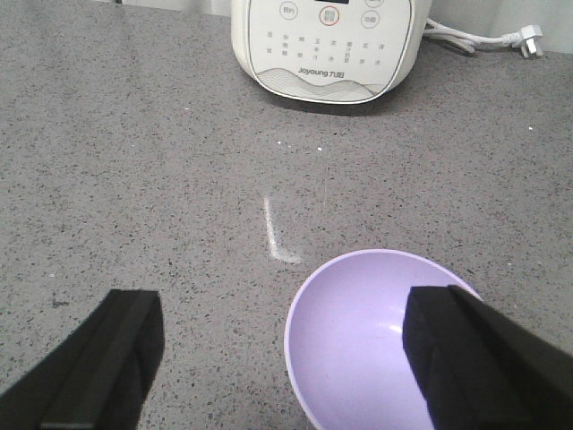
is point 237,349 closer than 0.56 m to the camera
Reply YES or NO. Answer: YES
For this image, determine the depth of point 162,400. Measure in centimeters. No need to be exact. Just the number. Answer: 29
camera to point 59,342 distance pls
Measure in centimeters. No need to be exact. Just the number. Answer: 31
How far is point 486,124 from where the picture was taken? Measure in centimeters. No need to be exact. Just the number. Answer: 49
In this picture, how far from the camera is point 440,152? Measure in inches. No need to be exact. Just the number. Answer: 18
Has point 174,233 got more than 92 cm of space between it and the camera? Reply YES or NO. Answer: NO
